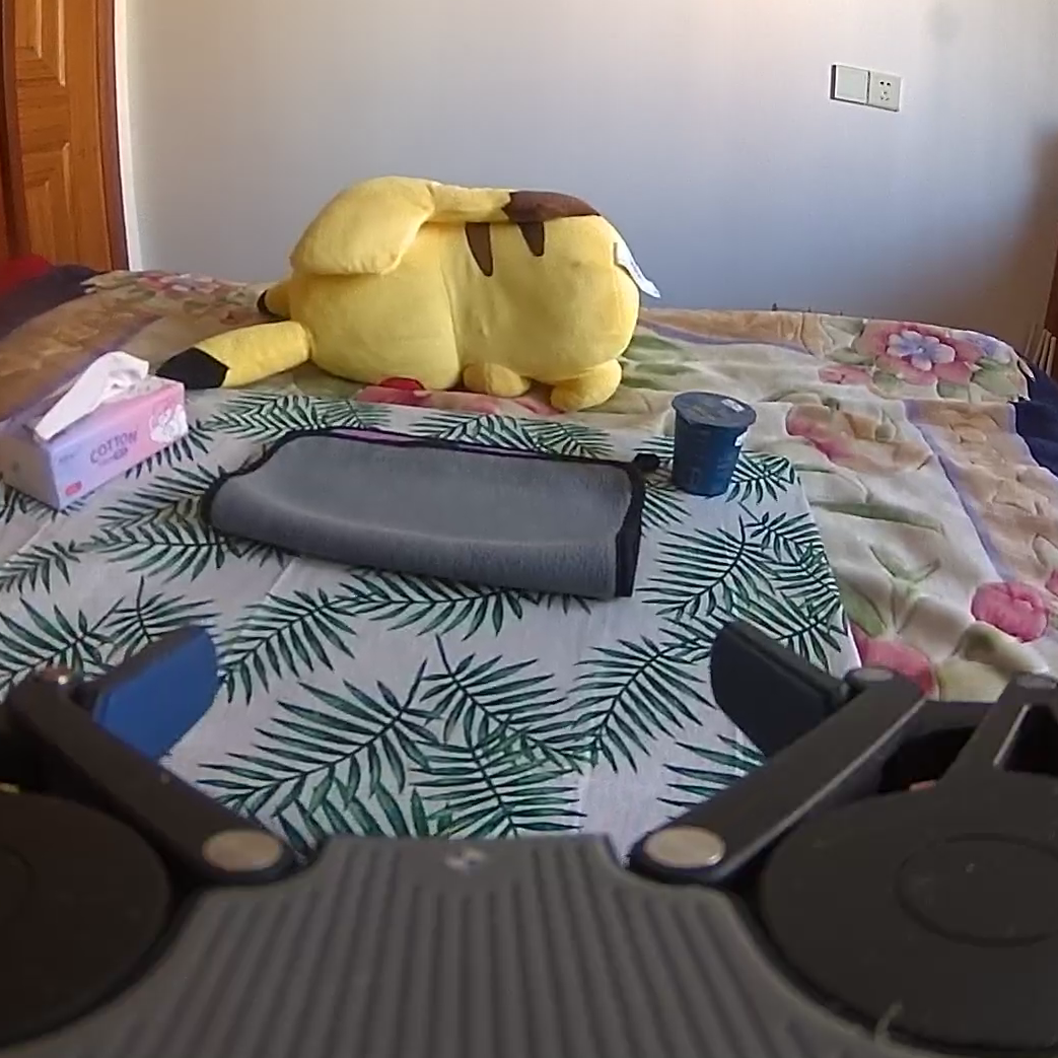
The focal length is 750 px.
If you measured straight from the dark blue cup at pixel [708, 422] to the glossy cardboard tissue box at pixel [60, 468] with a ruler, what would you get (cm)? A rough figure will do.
50 cm
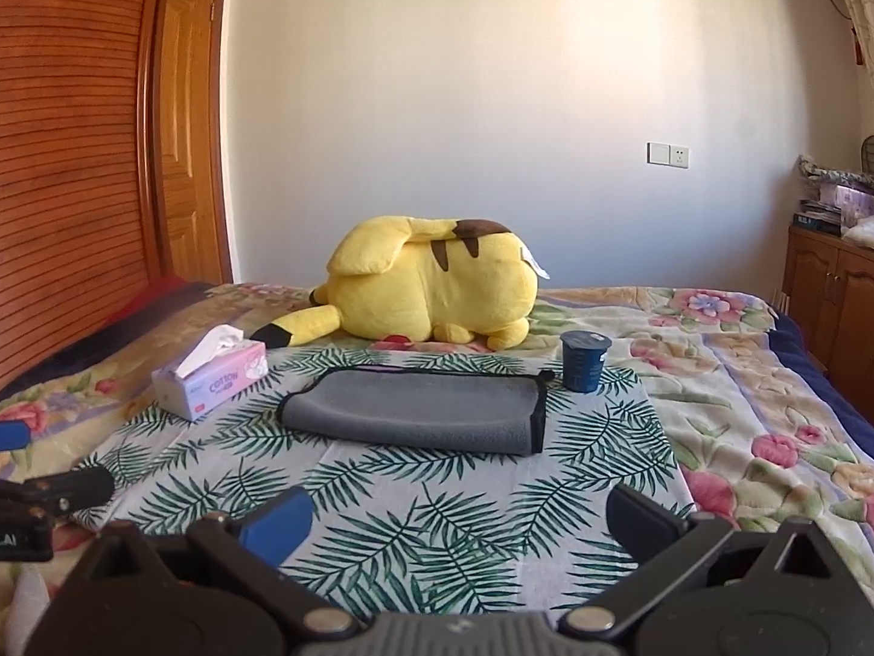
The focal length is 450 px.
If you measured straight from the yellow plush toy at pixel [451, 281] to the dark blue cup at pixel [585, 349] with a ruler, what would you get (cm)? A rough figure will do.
30 cm
